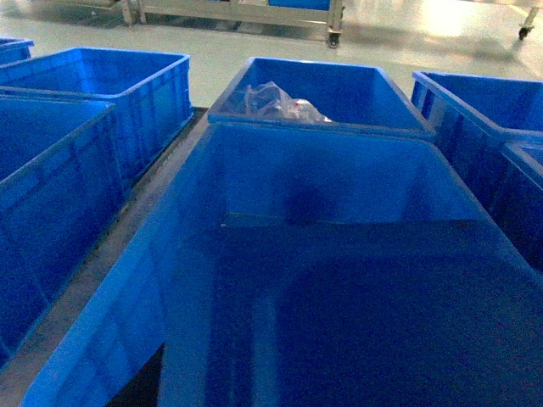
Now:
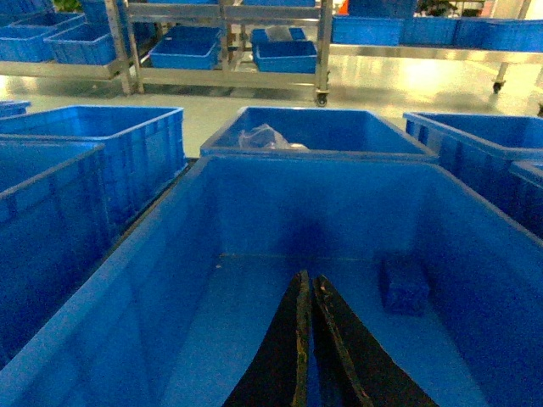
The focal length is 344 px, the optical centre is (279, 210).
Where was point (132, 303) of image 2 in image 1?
[154, 272]
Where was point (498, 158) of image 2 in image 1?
[492, 138]
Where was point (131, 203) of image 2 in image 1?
[140, 157]
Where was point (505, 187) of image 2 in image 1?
[494, 167]
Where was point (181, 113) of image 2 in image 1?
[187, 61]
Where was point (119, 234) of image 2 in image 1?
[130, 187]
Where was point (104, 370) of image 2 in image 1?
[135, 326]
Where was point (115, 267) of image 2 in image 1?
[140, 245]
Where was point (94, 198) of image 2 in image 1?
[108, 158]
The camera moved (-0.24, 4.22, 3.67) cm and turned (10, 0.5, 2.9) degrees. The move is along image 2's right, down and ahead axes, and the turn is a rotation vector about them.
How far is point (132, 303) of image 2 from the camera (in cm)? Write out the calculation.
Same point in image 1: (154, 272)
Lens distortion: small
With the camera's turn undone = (154, 272) rotated by (-10, -0.5, -2.9) degrees = (149, 344)
Disparity in y = 344 − 303 = 41 px
Pixels from centre = 344 − 210 = 134 px
Depth = (focal length × move down − pixels from centre × move ahead) ÷ disparity = (344 × 4.22 − 134 × 3.67) ÷ 41 = (1451.68 − 491.78) ÷ 41 = 959.9 ÷ 41 = 23.4 cm
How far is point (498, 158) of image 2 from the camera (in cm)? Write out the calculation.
Same point in image 1: (492, 138)
Lens distortion: small
With the camera's turn undone = (492, 138) rotated by (-10, -0.5, -2.9) degrees = (481, 189)
Disparity in y = 189 − 158 = 31 px
Pixels from centre = 189 − 210 = -21 px
Depth = (focal length × move down − pixels from centre × move ahead) ÷ disparity = (344 × 4.22 − (-21) × 3.67) ÷ 31 = (1451.68 − (-77.07)) ÷ 31 = 1528.75 ÷ 31 = 49.3 cm
